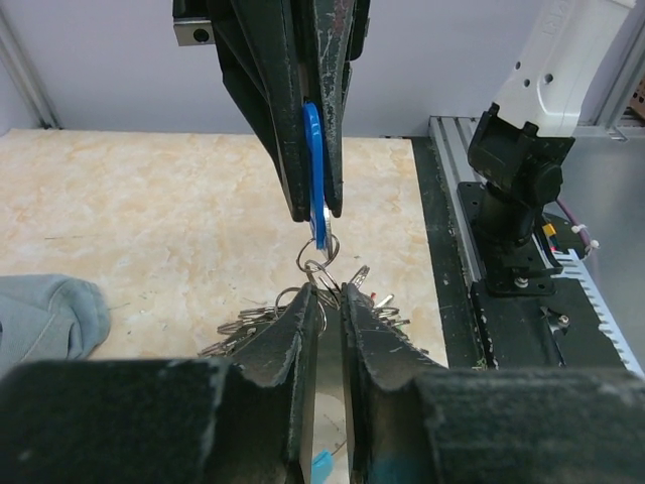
The distance from the camera to the surface at (162,349) is 369 mm.
Along the camera's viewing axis, the surface at (86,210) is 524 mm out.
The actual distance between the surface at (86,210) and the surface at (338,411) is close to 429 mm.
Of the two, the surface at (487,147) and the surface at (501,18), the one nearest the camera is the surface at (487,147).
The surface at (345,36) appears at a camera distance of 113 mm.
The z-distance from the camera to the surface at (338,411) is 325 mm.
The surface at (466,349) lies at a distance from the surface at (487,147) of about 201 mm.
